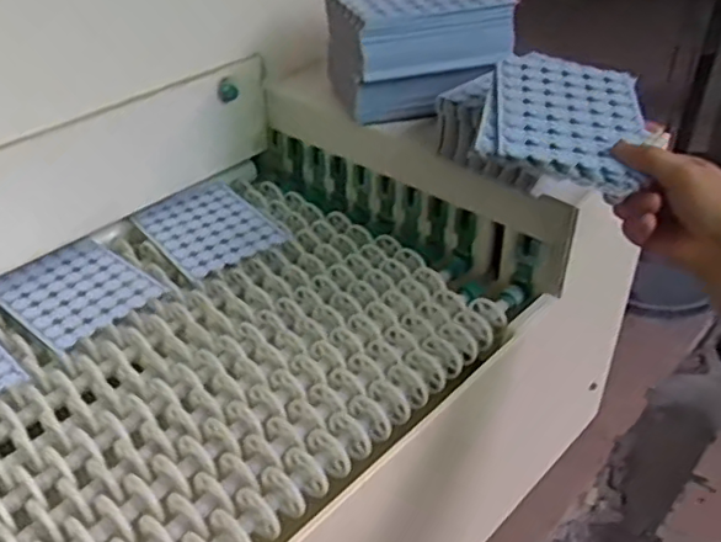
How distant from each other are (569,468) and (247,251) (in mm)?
1230

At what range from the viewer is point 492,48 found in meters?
0.743

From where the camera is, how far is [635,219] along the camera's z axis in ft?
1.770

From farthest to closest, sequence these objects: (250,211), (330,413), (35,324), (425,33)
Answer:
(250,211) → (425,33) → (35,324) → (330,413)

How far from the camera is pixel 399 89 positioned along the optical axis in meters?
0.760

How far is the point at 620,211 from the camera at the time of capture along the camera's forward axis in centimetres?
55.3

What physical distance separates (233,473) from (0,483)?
0.169m

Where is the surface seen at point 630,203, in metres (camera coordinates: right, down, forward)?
(0.199, -0.049, 0.541)

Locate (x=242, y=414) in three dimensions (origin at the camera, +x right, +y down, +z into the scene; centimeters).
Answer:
(-9.4, 11.5, 58.7)

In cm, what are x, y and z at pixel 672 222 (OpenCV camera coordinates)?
(22.3, -3.5, 52.4)

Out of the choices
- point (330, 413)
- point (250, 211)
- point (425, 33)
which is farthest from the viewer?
point (250, 211)

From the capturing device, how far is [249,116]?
2.816ft

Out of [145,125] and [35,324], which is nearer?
[35,324]

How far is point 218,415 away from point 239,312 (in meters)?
0.128

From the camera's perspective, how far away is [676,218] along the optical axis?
0.522 m

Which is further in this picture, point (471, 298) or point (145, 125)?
point (145, 125)

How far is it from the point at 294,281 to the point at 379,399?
174mm

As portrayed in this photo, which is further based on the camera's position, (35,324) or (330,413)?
(35,324)

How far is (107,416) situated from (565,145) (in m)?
0.410

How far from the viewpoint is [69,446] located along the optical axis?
57.0 cm

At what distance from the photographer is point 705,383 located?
1893mm

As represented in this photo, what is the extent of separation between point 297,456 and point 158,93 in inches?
16.86

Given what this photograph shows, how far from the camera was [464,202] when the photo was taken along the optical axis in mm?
732
